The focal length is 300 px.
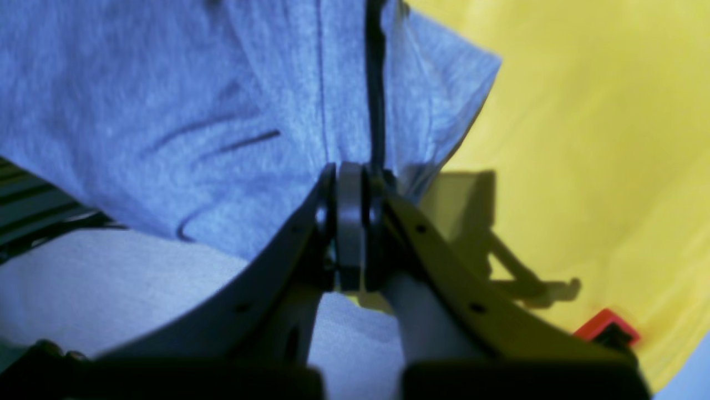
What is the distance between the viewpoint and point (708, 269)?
0.591ft

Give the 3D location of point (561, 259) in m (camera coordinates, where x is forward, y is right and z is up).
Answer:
(0.187, 0.127, -0.036)

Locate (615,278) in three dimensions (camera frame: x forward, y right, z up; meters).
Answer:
(0.189, 0.163, -0.049)

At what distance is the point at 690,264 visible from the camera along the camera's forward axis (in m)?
0.182

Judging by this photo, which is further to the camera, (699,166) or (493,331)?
(699,166)

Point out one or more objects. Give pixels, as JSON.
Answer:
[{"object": "bunched fabric", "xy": [355, 138]}]

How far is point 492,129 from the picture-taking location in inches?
6.63

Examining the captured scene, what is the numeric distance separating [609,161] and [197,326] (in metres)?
0.210

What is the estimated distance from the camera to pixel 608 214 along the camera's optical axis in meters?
0.178

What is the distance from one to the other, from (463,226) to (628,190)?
3.71 inches

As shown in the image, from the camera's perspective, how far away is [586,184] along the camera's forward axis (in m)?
0.173

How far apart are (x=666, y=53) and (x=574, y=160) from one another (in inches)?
2.58

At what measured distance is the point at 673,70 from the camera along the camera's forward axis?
153 mm

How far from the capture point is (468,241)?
187 mm

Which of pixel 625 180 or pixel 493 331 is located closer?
pixel 493 331

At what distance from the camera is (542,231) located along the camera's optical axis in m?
0.182

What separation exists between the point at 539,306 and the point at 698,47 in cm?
16.2
